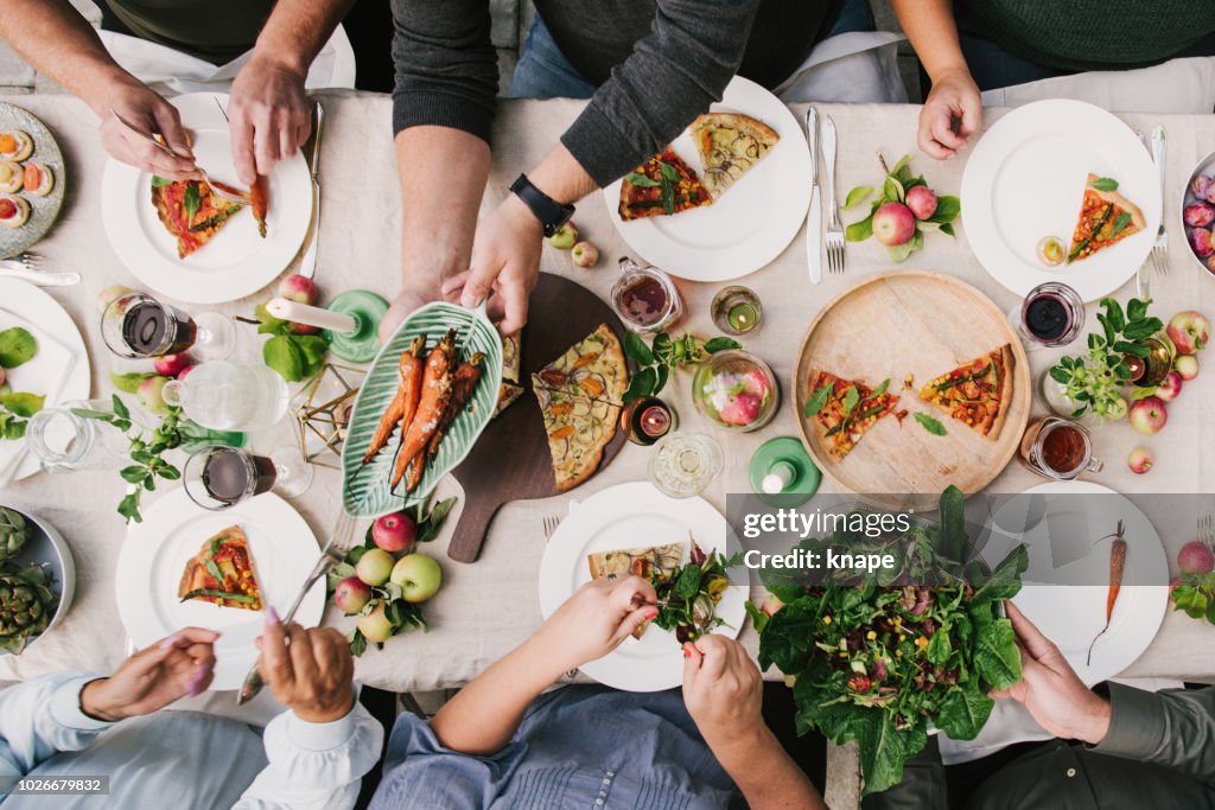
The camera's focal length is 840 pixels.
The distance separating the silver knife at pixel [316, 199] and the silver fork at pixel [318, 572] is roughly 0.480 m.
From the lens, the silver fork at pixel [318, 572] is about 1.020 m away.
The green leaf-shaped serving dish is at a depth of 0.965 m.
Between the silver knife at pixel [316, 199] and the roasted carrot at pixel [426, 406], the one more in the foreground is the roasted carrot.
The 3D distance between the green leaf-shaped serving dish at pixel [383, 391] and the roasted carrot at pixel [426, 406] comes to 0.068 m.
